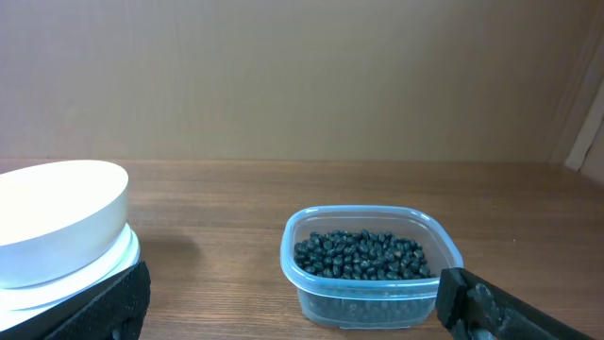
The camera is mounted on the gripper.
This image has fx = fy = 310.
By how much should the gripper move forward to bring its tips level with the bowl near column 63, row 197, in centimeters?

25.4 cm from the fingertips.

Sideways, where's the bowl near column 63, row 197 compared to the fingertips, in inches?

11.6 in left.

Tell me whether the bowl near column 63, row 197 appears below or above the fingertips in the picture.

In the picture, the bowl near column 63, row 197 is above the fingertips.

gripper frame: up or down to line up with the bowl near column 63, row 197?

Move the gripper down.

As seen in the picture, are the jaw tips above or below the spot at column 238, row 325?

The jaw tips appear above the spot at column 238, row 325 in the picture.

